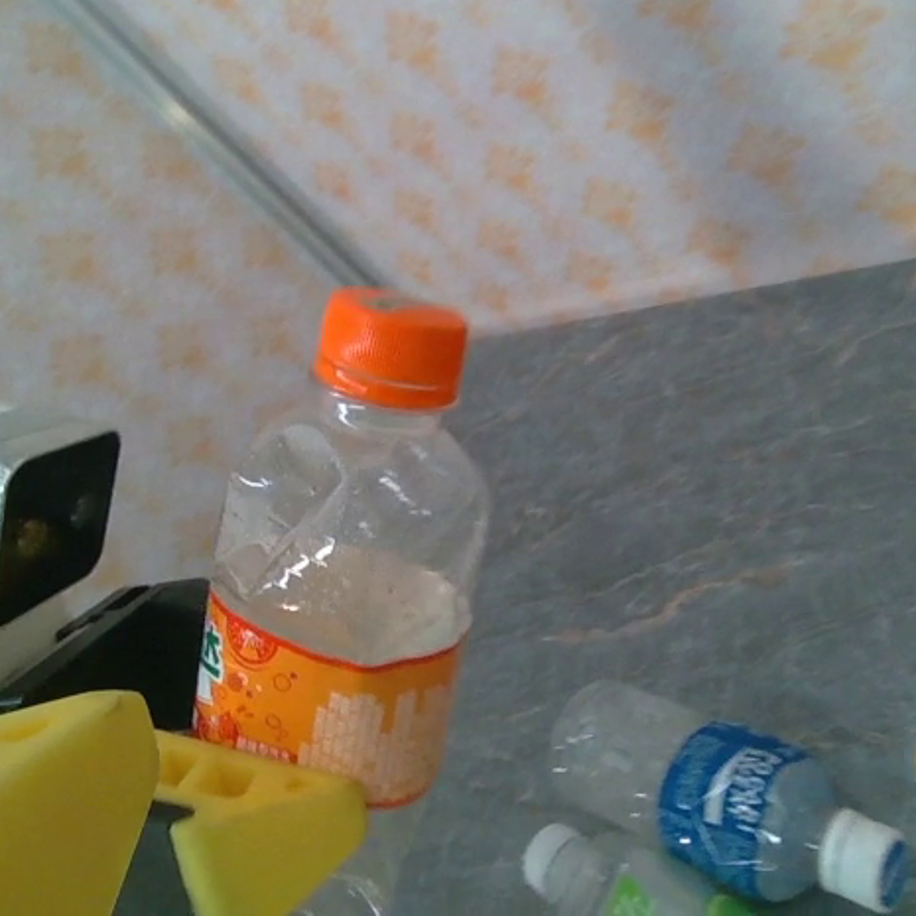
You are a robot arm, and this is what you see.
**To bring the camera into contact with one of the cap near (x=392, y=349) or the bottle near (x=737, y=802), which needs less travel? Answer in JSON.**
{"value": "the cap"}

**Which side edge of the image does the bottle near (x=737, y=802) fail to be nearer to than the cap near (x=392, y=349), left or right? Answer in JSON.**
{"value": "left"}

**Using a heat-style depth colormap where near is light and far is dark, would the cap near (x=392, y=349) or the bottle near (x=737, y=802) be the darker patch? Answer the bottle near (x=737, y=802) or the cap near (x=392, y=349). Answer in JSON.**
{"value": "the bottle"}

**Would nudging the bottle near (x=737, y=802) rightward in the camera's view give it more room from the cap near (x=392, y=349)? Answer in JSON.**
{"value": "yes"}

